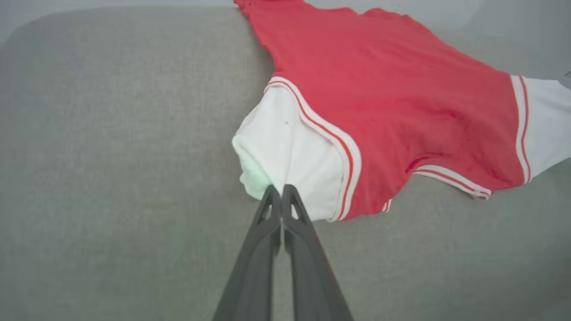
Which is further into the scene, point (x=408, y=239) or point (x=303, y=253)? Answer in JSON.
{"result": "point (x=408, y=239)"}
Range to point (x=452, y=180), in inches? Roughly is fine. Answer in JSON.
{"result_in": 9}
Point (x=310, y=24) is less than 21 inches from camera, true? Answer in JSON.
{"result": true}
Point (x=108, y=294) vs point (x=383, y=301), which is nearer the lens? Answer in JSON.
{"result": "point (x=108, y=294)"}
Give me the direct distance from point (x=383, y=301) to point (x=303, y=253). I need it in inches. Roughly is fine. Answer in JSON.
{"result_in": 7}
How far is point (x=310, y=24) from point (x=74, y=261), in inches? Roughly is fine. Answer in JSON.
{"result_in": 15}
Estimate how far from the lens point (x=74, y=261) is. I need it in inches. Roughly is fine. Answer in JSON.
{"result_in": 7}
